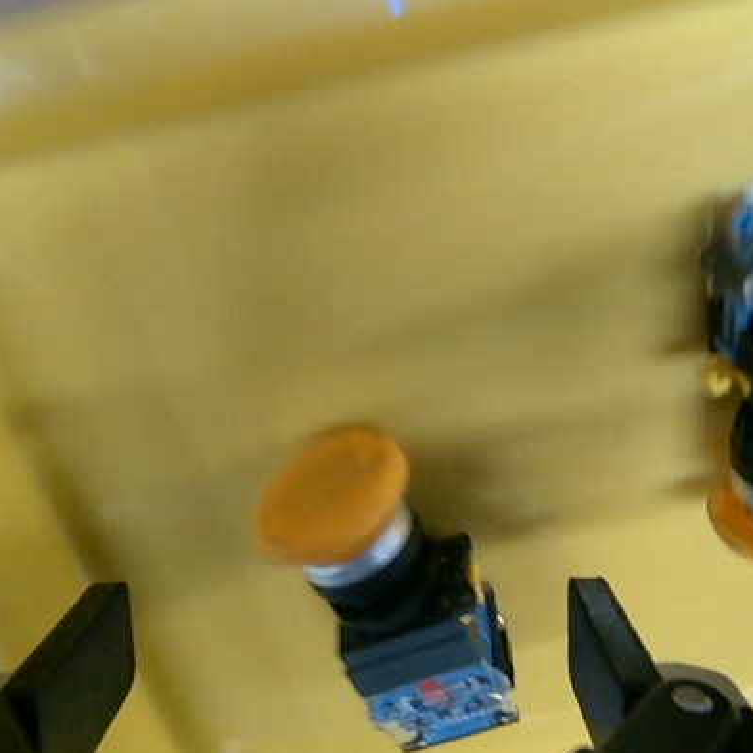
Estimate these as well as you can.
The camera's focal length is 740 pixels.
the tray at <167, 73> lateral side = left
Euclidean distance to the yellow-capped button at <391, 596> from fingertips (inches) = 0.4
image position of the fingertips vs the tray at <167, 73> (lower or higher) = lower
